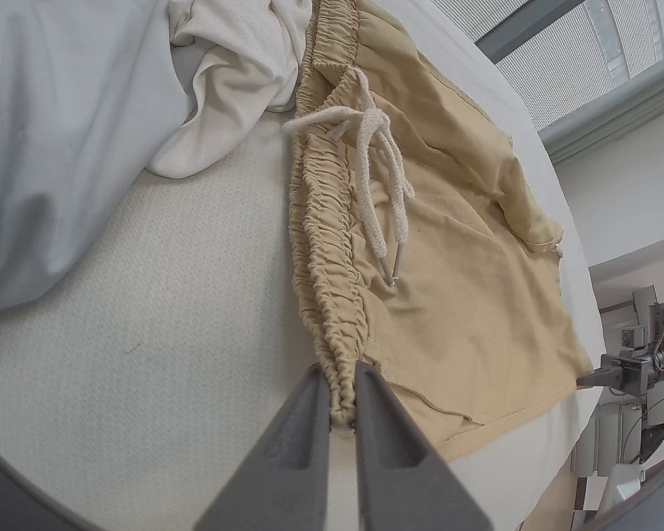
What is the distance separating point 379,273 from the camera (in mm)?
135

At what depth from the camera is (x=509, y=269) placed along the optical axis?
22.2 centimetres

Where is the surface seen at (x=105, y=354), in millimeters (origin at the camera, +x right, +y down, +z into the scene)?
(-78, 33, 75)

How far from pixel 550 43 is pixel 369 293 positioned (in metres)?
1.678

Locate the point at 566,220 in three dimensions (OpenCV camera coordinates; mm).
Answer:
(724, -114, 654)

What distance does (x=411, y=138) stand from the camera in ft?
0.563

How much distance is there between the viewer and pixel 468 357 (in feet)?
0.575

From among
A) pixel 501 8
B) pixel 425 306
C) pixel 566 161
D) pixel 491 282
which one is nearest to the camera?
pixel 425 306

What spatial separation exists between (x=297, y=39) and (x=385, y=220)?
0.389 feet

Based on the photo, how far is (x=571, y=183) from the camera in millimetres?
1406

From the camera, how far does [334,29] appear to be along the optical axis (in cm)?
13.1

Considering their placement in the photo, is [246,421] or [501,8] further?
[501,8]

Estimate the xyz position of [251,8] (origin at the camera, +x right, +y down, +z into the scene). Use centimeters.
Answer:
(-4.0, -12.2, 9.0)

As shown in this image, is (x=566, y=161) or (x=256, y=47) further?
(x=566, y=161)

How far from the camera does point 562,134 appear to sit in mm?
1187

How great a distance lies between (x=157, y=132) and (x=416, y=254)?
0.156 meters

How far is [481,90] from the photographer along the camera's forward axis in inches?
18.33

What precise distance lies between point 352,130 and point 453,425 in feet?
0.591

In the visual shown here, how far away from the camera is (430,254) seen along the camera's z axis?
181 millimetres

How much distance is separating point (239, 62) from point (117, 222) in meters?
0.084

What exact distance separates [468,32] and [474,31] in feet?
0.115

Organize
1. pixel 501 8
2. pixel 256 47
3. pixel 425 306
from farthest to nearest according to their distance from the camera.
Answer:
1. pixel 501 8
2. pixel 425 306
3. pixel 256 47
